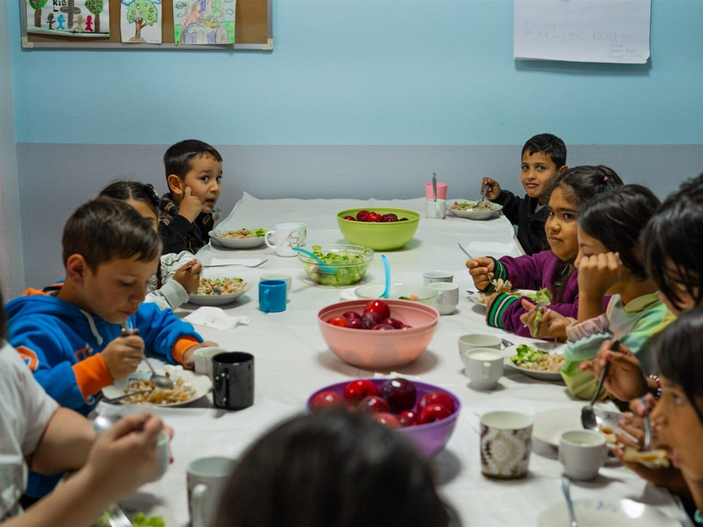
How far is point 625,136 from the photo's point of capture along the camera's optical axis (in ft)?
13.7

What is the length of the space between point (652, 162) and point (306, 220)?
2.17 m

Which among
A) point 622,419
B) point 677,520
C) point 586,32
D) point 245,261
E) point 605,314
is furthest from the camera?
point 586,32

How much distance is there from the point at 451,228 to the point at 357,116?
118cm

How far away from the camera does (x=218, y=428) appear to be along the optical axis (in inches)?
52.1

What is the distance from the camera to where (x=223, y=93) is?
4.15 metres

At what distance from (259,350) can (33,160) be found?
306cm

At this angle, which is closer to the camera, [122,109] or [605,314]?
[605,314]

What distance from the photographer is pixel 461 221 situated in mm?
3471

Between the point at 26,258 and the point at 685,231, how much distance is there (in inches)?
160

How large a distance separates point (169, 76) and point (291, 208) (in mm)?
1111

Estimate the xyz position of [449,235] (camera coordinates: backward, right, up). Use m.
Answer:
(-3.20, 0.44, 0.13)

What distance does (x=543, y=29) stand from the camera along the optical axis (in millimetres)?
4008

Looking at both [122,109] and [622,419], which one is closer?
[622,419]

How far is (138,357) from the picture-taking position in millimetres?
1369

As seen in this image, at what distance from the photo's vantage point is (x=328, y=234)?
318cm

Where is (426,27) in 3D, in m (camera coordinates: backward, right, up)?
(-4.06, 0.43, 1.34)

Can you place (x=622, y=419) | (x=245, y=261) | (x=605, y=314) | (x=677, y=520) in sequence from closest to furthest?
(x=677, y=520), (x=622, y=419), (x=605, y=314), (x=245, y=261)

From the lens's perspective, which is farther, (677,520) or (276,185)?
(276,185)

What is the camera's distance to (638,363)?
136 cm

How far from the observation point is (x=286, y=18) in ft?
13.3

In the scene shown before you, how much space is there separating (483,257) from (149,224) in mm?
1175

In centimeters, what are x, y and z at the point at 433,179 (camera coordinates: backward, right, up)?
(-369, 42, 43)
